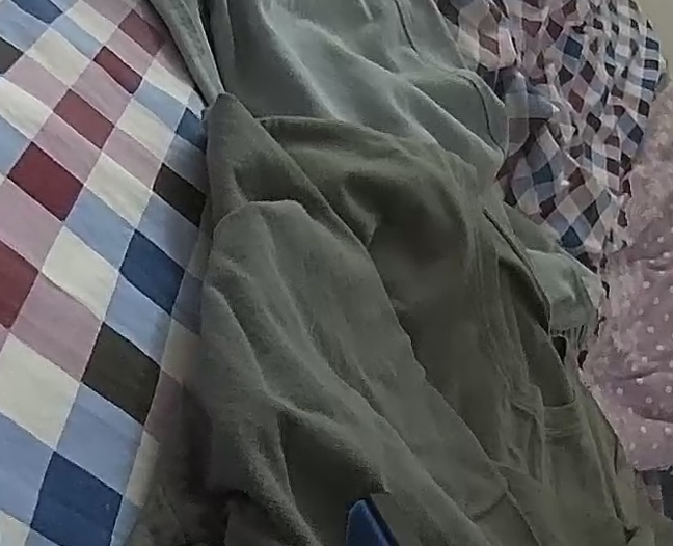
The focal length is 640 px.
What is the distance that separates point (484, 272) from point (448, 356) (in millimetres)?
51

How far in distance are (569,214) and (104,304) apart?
0.57 meters

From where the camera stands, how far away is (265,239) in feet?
0.73

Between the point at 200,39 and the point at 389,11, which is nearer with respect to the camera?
the point at 200,39

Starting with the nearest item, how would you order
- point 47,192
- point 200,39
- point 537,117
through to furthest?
1. point 47,192
2. point 200,39
3. point 537,117

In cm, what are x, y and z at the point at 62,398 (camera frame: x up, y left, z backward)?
(-3.4, 7.4, -16.1)

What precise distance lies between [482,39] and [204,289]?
18.04 inches

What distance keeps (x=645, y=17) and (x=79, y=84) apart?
978 mm

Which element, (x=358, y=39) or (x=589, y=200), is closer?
(x=358, y=39)

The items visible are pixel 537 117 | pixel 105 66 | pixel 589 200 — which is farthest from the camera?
pixel 589 200

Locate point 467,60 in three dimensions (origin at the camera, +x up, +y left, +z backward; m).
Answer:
(0.182, -0.121, -0.528)

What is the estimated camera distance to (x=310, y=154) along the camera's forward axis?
11.98 inches

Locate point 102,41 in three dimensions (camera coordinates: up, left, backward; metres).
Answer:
(0.112, 0.104, -0.273)

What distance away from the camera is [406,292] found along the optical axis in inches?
12.01

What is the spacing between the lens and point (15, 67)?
8.47 inches

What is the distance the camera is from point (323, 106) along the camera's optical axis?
0.34 m

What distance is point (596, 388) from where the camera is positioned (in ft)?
2.36

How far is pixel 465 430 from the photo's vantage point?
30.3 cm

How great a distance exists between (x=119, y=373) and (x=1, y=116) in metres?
0.10

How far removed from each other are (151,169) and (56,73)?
57mm

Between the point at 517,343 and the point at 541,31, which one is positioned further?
the point at 541,31

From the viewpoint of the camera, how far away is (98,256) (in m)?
0.20

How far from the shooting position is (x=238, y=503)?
0.16 metres
